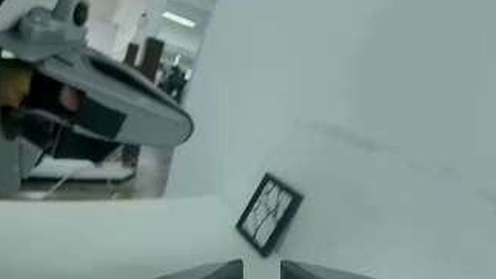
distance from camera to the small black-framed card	18.7in
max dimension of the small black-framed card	5.8in
